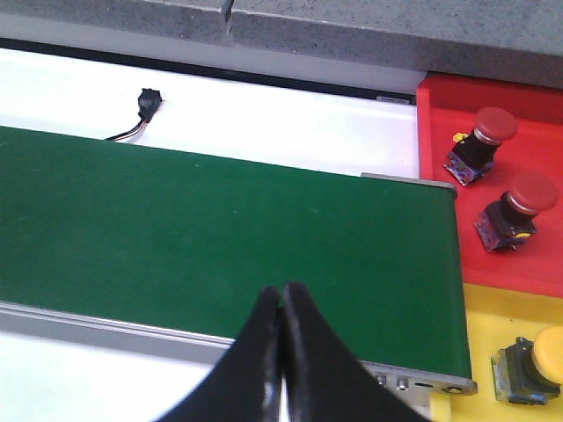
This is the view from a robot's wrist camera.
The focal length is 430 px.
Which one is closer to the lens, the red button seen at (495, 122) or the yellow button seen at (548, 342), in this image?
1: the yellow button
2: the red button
1: the yellow button

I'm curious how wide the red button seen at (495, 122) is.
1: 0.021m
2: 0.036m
2: 0.036m

